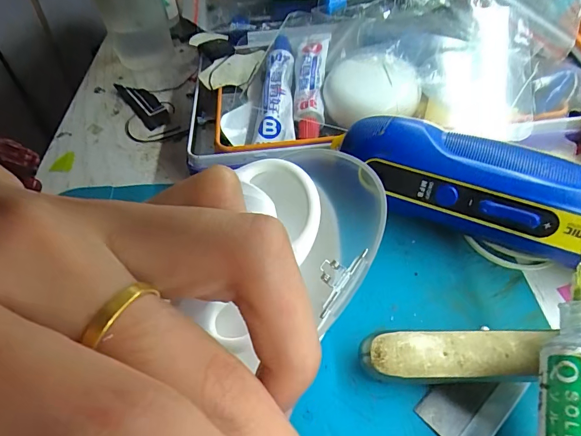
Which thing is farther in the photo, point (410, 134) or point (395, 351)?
point (410, 134)

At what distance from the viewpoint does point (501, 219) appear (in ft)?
0.412

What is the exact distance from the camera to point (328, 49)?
0.736ft

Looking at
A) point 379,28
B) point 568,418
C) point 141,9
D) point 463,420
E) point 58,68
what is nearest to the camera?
point 568,418

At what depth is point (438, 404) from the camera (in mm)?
115

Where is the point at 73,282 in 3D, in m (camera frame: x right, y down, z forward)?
(-0.043, 0.013, 0.076)

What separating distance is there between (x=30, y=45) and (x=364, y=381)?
685mm

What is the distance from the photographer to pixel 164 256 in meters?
0.090

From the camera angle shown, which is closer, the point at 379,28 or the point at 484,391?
the point at 484,391

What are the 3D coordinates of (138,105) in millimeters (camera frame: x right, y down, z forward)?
(-91, -67, 230)

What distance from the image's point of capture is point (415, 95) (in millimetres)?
193

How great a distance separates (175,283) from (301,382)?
3.8 cm

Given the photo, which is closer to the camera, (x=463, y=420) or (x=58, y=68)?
(x=463, y=420)

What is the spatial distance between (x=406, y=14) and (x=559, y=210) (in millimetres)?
141

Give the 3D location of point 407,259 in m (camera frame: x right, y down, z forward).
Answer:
(0.045, 0.016, 0.149)

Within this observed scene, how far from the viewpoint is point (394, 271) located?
0.147 metres

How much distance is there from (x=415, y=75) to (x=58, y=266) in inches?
6.85

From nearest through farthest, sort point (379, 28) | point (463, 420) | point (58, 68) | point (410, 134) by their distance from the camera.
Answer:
1. point (463, 420)
2. point (410, 134)
3. point (379, 28)
4. point (58, 68)

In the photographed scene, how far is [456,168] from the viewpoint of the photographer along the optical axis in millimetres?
128

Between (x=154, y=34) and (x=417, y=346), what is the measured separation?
9.84 inches

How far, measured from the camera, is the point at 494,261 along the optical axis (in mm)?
145

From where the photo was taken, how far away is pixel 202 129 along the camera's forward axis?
21.1cm

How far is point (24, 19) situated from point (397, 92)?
59.6 centimetres
